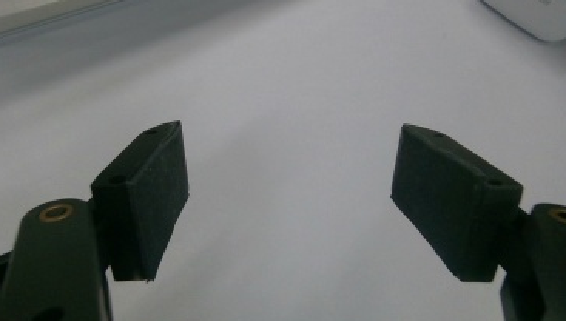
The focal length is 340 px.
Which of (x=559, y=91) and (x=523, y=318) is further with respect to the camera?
(x=559, y=91)

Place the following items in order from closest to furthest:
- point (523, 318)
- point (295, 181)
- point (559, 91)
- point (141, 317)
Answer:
point (523, 318)
point (141, 317)
point (295, 181)
point (559, 91)

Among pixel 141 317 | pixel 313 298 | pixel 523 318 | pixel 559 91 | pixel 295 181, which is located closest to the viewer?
pixel 523 318

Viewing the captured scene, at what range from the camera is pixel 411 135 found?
10.1cm

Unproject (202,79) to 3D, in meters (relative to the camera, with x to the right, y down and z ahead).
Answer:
(-0.052, -0.052, 0.213)

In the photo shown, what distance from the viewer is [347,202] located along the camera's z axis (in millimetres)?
204

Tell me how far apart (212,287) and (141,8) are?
0.188m

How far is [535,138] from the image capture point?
0.281 m

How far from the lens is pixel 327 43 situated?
26.2cm

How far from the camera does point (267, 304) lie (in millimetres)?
165

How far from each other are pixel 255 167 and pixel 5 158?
4.98 inches

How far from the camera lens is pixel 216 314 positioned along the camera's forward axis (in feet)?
0.513

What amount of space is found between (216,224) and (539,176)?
0.247m

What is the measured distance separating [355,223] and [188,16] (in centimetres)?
18.0

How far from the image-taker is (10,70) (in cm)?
17.8

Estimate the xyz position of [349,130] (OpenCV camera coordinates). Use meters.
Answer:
(0.045, -0.020, 0.229)

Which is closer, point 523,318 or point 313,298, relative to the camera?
point 523,318

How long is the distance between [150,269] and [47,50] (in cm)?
17.9

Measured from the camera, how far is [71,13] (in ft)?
0.658

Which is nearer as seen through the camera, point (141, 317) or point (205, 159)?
point (141, 317)

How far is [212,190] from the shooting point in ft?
0.598

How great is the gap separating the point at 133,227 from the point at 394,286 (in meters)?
0.159

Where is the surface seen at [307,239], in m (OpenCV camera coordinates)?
(0.013, 0.044, 0.186)
